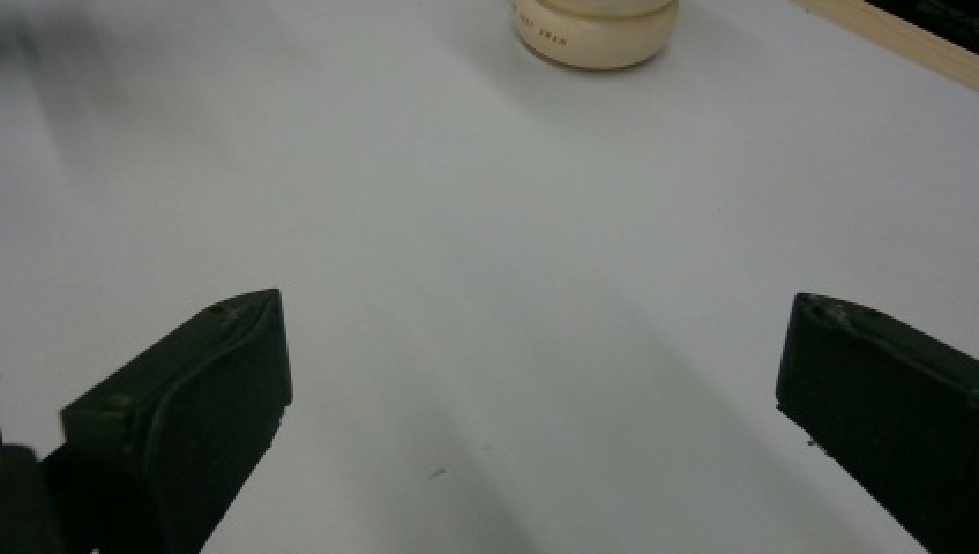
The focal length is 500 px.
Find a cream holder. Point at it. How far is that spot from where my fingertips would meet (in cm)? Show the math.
Where the fingertips would meet: at (528, 305), depth ~ 11.2 cm
Cream holder: at (594, 33), depth ~ 27.9 cm
Ahead = object depth - fingertip depth = 27.9 - 11.2 = 16.7 cm
Right of the fingertips ~ 5.0 cm
Down from the fingertips ~ -14.2 cm
Distance = sqrt(ahead**2 + right**2 + down**2) = sqrt(16.7**2 + 5.0**2 + (-14.2)**2) = 22.5 cm
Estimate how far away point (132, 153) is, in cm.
25.6
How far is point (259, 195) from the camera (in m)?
0.24
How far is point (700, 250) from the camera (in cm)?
22.8
